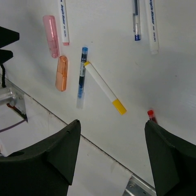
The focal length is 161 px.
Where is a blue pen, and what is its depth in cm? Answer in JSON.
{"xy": [81, 75], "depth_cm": 32.5}
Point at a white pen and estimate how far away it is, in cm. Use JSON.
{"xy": [152, 24], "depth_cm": 21.4}
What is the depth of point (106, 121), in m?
0.342
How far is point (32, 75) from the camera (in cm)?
45.1
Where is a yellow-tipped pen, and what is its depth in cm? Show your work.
Location: (106, 88)
Edges: (86, 62), (124, 113)
Size in pixels = sqrt((124 - 86)^2 + (113 - 62)^2) = 64 px
Actual size ≈ 12.1 cm
Distance = focal length * actual size / size in pixels = 161 * 12.1 / 64 = 30.4 cm
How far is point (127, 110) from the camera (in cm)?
29.9
